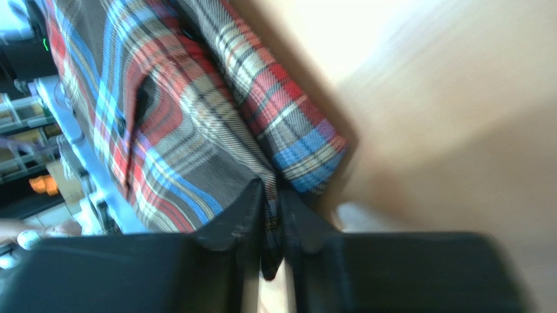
quick one: does the plaid cloth located at <200, 120> have to move left or right to line up with the gripper?
right
To get the round black button located at <120, 123> over to the plaid cloth located at <200, 120>, would it have to move closer to the camera or farther from the camera?
closer
Horizontal centring check: should the round black button located at <120, 123> move left or right, with the camera held still?
right
